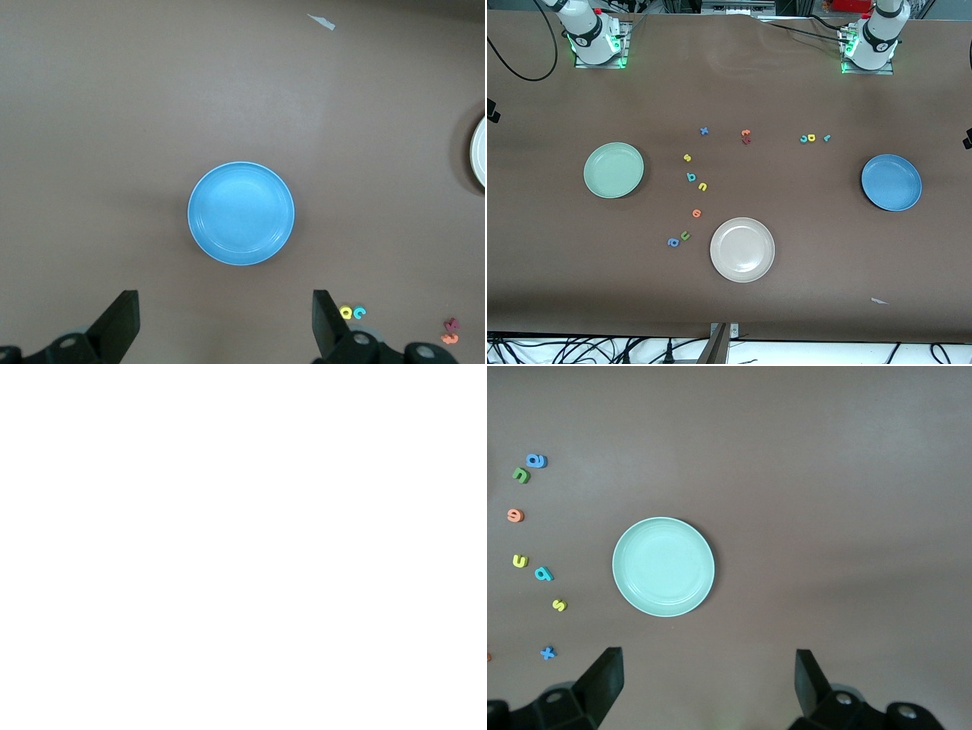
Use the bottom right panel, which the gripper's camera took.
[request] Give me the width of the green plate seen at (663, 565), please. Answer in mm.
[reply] roughly 198 millimeters
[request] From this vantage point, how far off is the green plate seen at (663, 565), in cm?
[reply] roughly 58.4 centimeters
